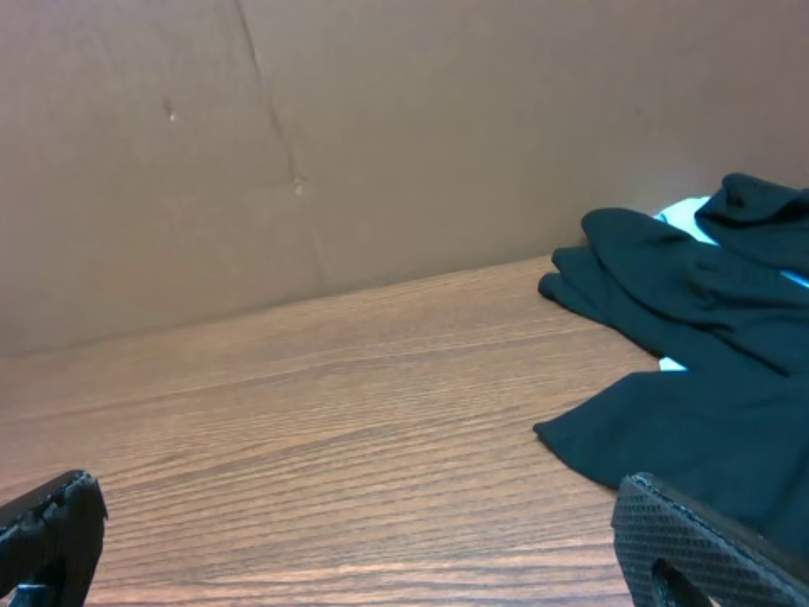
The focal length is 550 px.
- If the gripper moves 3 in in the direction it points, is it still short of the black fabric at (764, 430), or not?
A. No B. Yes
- B
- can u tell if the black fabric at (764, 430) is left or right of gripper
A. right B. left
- A
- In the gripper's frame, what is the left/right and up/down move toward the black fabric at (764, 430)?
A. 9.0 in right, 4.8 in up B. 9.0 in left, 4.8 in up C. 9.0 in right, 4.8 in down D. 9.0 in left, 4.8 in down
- C
